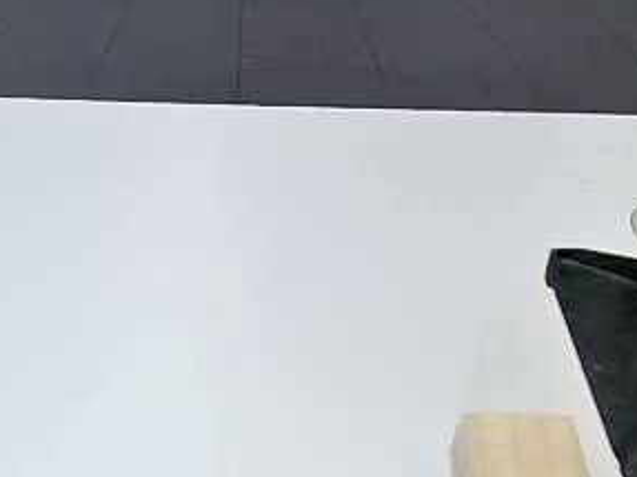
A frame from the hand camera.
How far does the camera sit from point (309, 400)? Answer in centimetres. 26.9 cm
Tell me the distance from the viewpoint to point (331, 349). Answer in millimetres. 295 mm
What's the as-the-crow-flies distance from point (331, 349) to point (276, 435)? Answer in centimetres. 5.5 cm
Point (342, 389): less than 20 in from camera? yes
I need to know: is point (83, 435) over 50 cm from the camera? no
